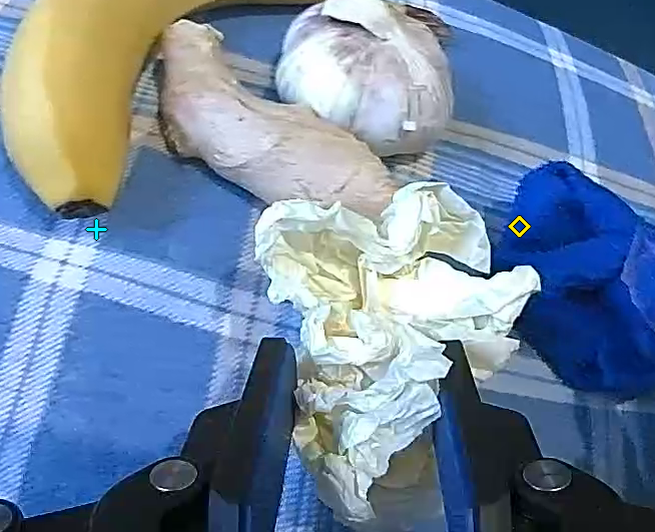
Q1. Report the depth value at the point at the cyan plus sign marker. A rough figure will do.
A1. around 15 cm

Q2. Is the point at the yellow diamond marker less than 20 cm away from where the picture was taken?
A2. yes

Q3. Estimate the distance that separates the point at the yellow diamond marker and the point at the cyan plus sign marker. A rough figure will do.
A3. around 11 cm

